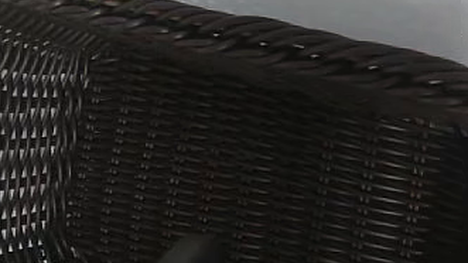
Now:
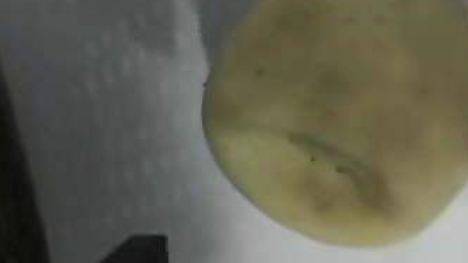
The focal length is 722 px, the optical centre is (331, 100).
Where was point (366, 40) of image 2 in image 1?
out of view
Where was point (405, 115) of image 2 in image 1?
out of view
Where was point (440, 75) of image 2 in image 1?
out of view
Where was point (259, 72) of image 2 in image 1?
out of view
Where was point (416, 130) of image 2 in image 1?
out of view
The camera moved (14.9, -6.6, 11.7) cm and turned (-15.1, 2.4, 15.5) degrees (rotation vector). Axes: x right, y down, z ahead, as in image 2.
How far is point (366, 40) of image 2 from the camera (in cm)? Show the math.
Same point in image 1: out of view, so can't triangulate
Estimated depth: about 14.8 cm
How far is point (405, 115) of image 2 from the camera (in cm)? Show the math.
Same point in image 1: out of view, so can't triangulate
Estimated depth: about 14.4 cm
